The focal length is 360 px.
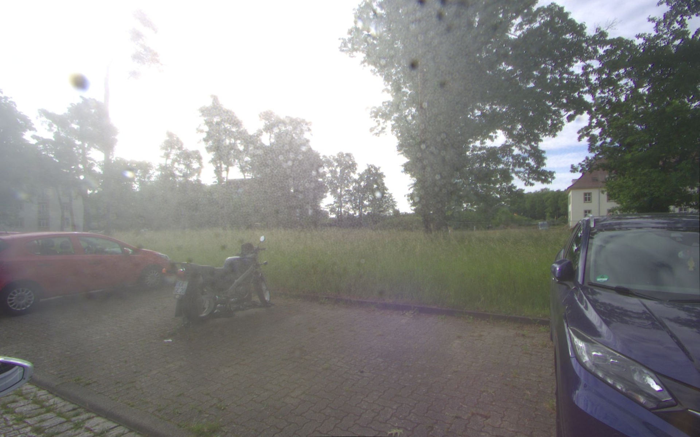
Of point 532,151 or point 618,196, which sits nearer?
point 532,151

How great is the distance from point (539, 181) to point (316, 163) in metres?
35.4

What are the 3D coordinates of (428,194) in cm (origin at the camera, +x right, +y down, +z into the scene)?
(465, -177, 2126)

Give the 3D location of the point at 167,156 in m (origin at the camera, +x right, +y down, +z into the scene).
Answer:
(-39.73, -14.31, 77.72)

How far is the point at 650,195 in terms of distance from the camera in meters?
34.7

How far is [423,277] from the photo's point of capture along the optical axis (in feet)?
22.9

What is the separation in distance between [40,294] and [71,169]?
82293mm

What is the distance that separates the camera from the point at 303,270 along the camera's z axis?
8179mm

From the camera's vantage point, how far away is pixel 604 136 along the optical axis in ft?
136

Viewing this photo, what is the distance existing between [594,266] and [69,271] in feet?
29.0

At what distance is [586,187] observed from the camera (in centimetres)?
7919

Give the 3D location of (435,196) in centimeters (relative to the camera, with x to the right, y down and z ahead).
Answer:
(496, -162, 2092)

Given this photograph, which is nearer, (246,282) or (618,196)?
(246,282)

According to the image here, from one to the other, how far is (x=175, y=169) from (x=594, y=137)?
73.9 metres

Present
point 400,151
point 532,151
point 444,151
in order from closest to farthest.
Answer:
1. point 444,151
2. point 532,151
3. point 400,151

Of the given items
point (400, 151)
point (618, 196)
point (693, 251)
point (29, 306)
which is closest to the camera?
point (693, 251)

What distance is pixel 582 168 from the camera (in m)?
43.8

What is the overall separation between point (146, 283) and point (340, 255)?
15.7 feet

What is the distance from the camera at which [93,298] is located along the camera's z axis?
310 inches

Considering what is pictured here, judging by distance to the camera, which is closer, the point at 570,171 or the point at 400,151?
the point at 400,151

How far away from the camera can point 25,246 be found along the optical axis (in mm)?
6804

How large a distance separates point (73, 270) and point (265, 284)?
398cm

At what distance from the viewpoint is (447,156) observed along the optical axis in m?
21.0
